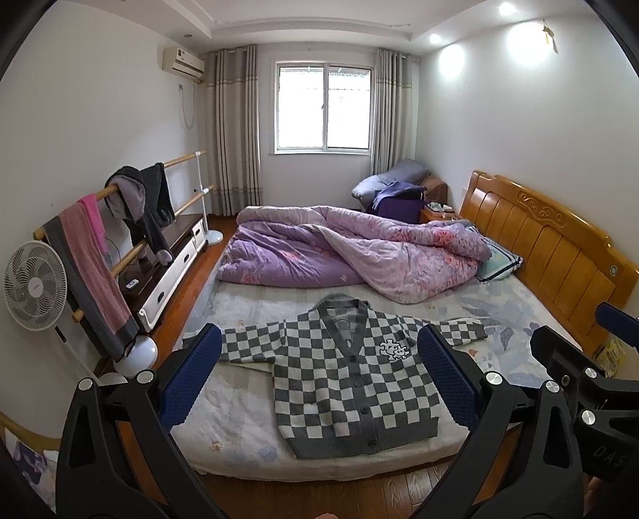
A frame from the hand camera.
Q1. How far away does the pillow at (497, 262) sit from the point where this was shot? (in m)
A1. 1.280 m.

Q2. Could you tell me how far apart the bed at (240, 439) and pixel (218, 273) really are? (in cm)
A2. 86.8 cm.

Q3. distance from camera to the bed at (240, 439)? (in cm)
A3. 54.6 cm.

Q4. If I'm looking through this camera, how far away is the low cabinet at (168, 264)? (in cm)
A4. 168.4 cm.

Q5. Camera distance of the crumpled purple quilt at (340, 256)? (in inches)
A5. 52.8 in.

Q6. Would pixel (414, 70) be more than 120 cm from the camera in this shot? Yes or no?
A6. Yes.

